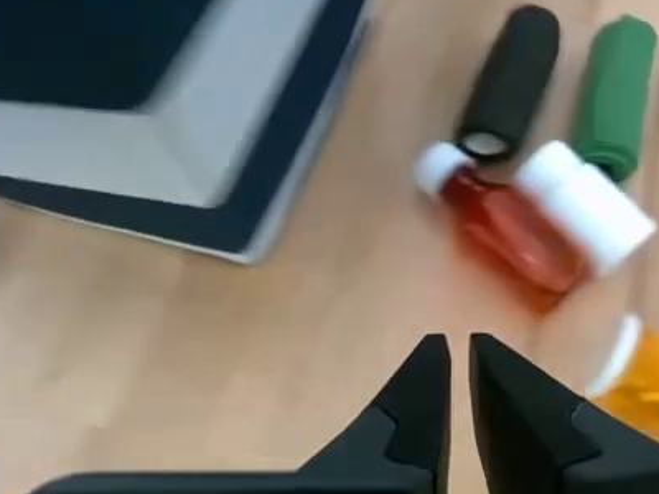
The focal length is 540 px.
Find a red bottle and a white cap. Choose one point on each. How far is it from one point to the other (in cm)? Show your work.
Red bottle: pixel (504, 226), depth ≈ 27.8 cm
White cap: pixel (442, 160), depth ≈ 29.5 cm
Gap across the image ≈ 4.9 cm
Depth gap = 29.5 − 27.8 = 1.7 cm
Distance = √(gap across the image² + depth gap²) = √(4.9² + 1.7²) = 5.2 cm
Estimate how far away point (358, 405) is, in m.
0.269
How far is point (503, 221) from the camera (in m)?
0.279
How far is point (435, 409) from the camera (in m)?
0.072
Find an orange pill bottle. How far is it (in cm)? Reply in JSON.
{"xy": [658, 386], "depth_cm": 24.6}
